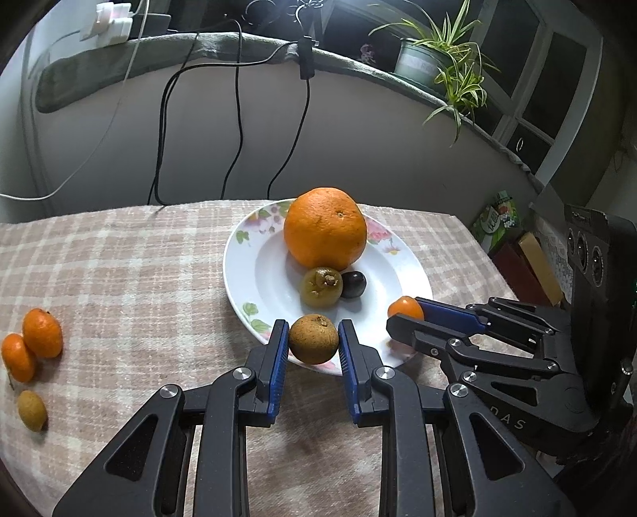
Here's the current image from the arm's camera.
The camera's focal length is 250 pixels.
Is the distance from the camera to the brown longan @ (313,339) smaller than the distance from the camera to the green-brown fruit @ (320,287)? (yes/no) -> yes
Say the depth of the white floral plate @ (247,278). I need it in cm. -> 17.0 cm
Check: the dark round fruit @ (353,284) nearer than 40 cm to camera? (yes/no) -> yes
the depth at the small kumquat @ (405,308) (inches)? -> 5.9 in
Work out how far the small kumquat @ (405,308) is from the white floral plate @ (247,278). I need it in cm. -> 11.0 cm
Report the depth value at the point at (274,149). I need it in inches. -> 14.3 in
